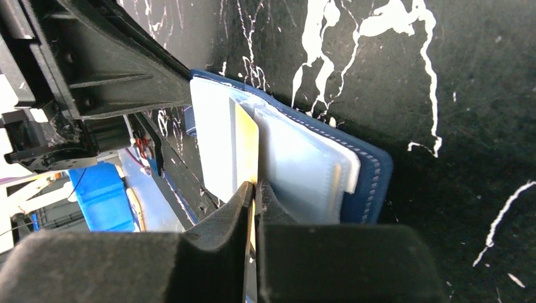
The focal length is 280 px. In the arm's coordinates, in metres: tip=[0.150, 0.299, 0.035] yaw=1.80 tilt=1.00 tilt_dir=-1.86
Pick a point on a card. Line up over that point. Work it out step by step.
Card: at (246, 152)
Going straight down, the gripper lands at: (283, 174)
Error right in the image ≈ -0.018 m
Error up in the image ≈ 0.012 m
Image right, in the arm's axes = (cos(yaw), sin(yaw)) = (cos(1.80), sin(1.80)) = (-0.227, 0.974)
Image up, in the arm's axes = (-sin(yaw), cos(yaw)) = (-0.974, -0.227)
Move = error right × image right + error up × image up = -0.018 × (-0.227, 0.974) + 0.012 × (-0.974, -0.227) = (-0.008, -0.020) m
Target = tip + move = (0.150, 0.299) + (-0.008, -0.020) = (0.142, 0.279) m
Length of the move = √((-0.008)² + (-0.020)²) = 0.022 m
Already lined up (within 0.02 m)? 0.022 ≥ 0.02, so no
